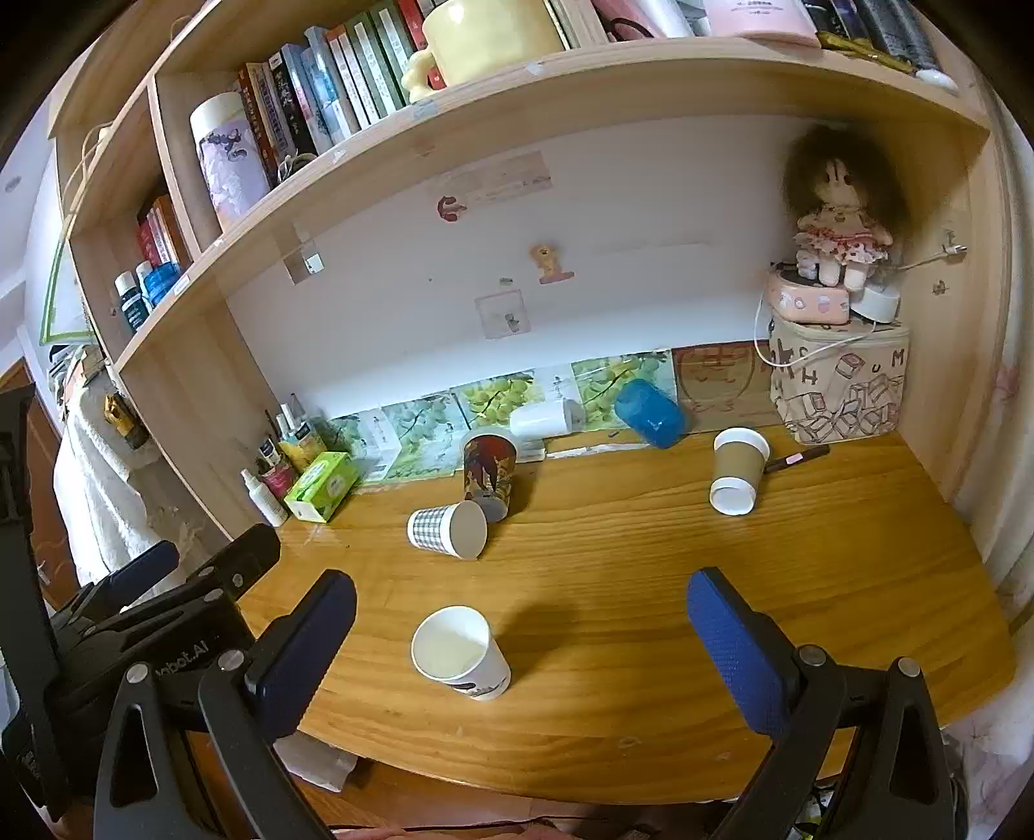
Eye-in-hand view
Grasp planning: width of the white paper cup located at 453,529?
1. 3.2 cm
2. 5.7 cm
2
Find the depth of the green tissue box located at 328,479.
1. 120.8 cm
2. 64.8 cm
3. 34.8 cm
2
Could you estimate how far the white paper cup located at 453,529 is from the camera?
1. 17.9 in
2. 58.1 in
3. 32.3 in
1
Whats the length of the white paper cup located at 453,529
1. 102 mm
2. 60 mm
1
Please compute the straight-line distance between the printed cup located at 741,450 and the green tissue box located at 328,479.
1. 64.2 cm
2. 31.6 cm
1
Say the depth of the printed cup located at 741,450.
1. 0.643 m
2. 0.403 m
2
